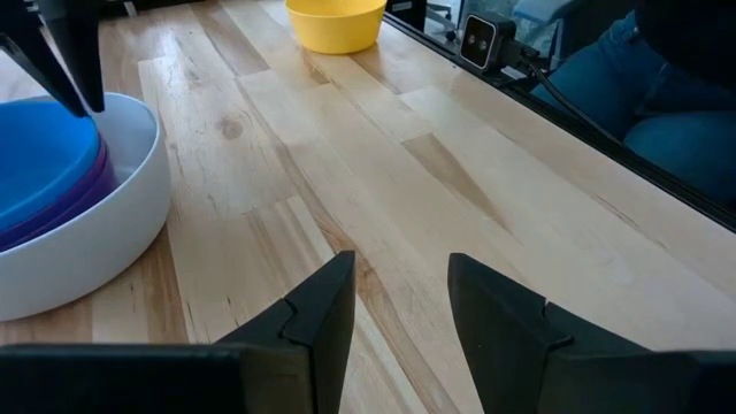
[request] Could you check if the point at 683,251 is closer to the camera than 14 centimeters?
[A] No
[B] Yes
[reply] [A] No
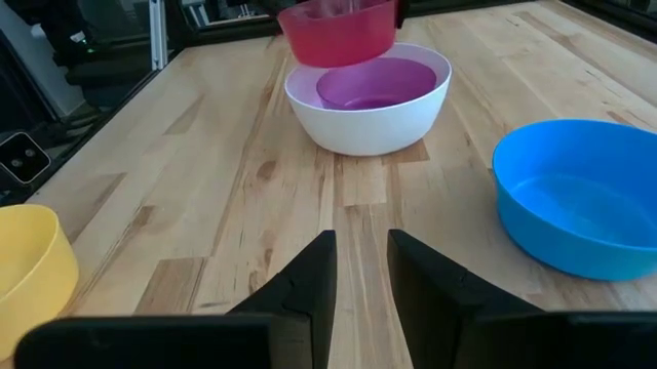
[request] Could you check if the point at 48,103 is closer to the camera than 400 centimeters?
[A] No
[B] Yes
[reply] [B] Yes
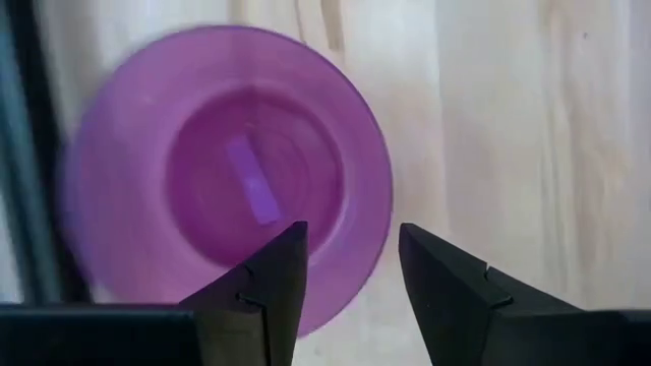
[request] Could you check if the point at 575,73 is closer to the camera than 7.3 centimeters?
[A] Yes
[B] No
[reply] [B] No
